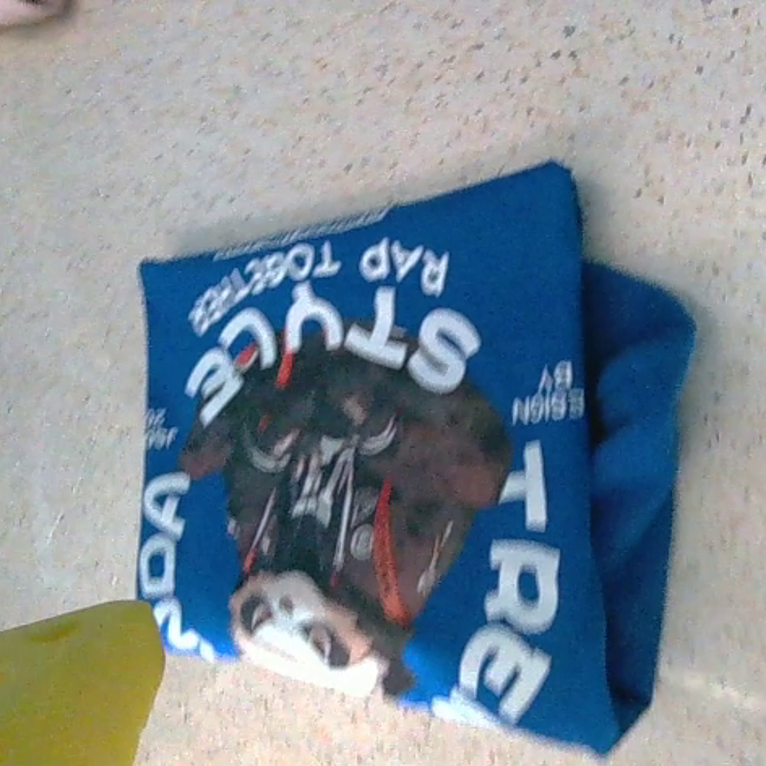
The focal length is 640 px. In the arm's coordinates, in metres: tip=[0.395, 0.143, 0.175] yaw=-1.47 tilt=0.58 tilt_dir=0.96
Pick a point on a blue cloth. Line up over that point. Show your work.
Blue cloth: pixel (413, 406)
Spot straight below the gripper: (647, 466)
Offset right in the image ≈ -0.090 m
Offset up in the image ≈ 0.016 m
Image right, in the arm's axes = (cos(yaw), sin(yaw)) = (cos(-1.47), sin(-1.47)) = (0.101, -0.995)
Image up, in the arm's axes = (-sin(yaw), cos(yaw)) = (0.995, 0.101)
Move = offset right * image right + offset up * image up = -0.090 * (0.101, -0.995) + 0.016 * (0.995, 0.101) = (0.007, 0.091) m
Target = tip + move = (0.395, 0.143) + (0.007, 0.091) = (0.402, 0.234) m
Distance to move = sqrt(0.007^2 + 0.091^2) = 0.091 m
Lined up to begin with (within 0.02 m)? 0.091 >= 0.02, so no
